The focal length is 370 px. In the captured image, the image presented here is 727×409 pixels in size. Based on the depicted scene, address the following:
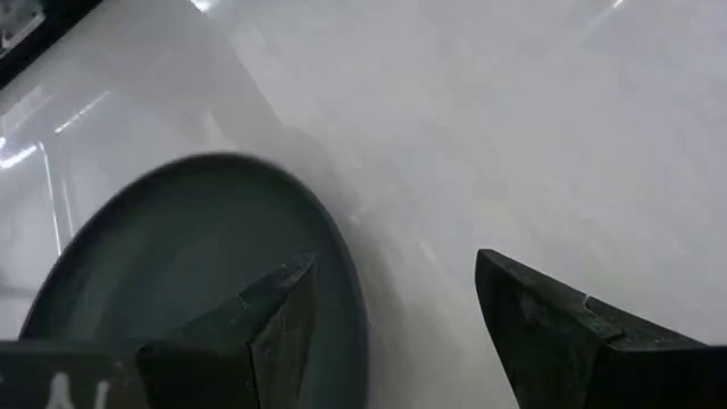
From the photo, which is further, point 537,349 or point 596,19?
point 596,19

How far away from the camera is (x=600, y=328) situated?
0.198 feet

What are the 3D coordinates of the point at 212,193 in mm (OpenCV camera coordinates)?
(-82, -8, 195)

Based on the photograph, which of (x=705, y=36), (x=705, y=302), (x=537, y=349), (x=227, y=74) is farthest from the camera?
(x=227, y=74)

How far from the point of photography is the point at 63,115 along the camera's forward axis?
30.4 cm

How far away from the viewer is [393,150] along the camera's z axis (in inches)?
7.29

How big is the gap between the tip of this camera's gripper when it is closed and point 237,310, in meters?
0.053

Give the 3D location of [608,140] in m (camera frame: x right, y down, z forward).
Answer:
(0.101, -0.028, 0.152)

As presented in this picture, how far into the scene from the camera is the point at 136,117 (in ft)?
0.879

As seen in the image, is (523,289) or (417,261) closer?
(523,289)

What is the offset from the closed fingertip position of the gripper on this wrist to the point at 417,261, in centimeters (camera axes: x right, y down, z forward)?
(1.2, 0.5, 5.3)

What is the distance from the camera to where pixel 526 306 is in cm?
7.8

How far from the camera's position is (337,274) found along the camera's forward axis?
0.159 meters

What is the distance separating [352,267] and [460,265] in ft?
0.150

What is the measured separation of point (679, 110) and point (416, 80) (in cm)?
11.5

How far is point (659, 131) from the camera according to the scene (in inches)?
5.78

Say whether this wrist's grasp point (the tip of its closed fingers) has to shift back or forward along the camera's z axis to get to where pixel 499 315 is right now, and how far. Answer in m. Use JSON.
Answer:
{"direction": "back", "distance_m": 0.020}

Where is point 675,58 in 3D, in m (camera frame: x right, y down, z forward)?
(0.131, -0.063, 0.154)

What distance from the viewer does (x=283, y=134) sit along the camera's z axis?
0.213 metres

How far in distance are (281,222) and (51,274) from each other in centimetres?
13.3

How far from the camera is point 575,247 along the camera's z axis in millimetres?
143

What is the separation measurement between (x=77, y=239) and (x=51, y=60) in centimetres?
25.2

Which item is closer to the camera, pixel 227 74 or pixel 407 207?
pixel 407 207

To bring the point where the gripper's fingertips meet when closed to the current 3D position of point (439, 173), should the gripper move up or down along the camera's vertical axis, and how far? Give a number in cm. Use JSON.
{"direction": "up", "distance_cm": 3.5}

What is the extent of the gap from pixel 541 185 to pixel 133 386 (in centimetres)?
15.6

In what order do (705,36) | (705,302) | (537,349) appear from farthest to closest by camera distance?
(705,36) → (705,302) → (537,349)

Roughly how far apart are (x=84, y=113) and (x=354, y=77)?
0.776 feet
